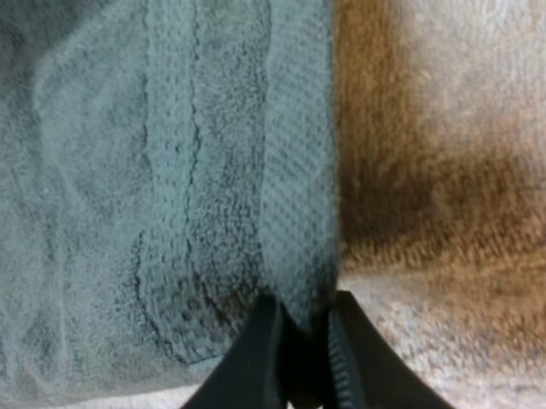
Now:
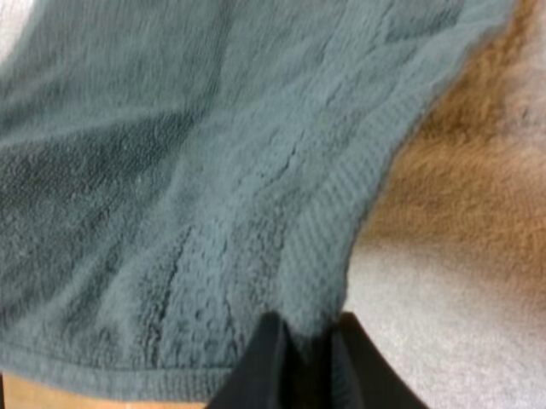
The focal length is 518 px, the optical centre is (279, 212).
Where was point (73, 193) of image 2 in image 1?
out of view
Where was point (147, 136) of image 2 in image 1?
out of view
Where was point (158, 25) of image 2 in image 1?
out of view
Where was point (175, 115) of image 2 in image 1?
out of view
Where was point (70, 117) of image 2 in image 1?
out of view
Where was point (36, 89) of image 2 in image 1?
out of view
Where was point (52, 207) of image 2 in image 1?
out of view
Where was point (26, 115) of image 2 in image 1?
out of view
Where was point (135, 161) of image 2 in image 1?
out of view
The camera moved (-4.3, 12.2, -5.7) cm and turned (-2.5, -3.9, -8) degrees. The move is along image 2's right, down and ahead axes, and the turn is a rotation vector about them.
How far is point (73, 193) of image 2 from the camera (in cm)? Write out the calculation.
In image 1: out of view, so can't triangulate
Depth by eye ≈ 27.5 cm
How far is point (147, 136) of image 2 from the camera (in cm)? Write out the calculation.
In image 1: out of view, so can't triangulate
Depth by eye ≈ 27.1 cm
